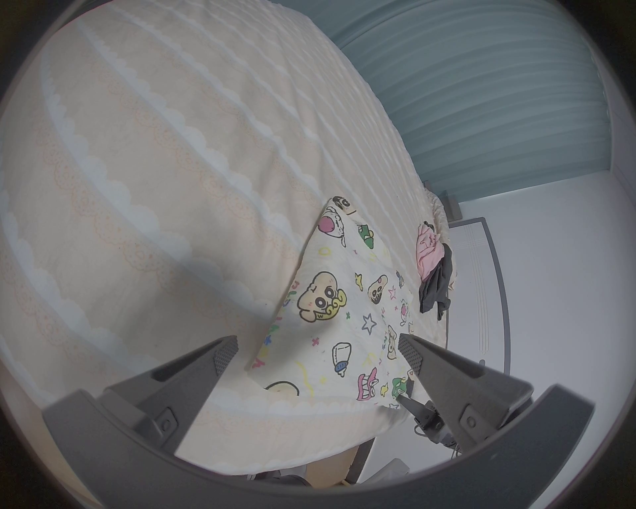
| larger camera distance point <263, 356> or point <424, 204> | point <424, 204> |
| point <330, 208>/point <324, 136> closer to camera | point <330, 208> |
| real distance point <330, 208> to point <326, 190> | 4cm |
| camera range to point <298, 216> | 18cm |
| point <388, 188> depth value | 43cm |
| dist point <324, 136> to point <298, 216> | 17cm |
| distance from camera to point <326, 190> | 22cm |
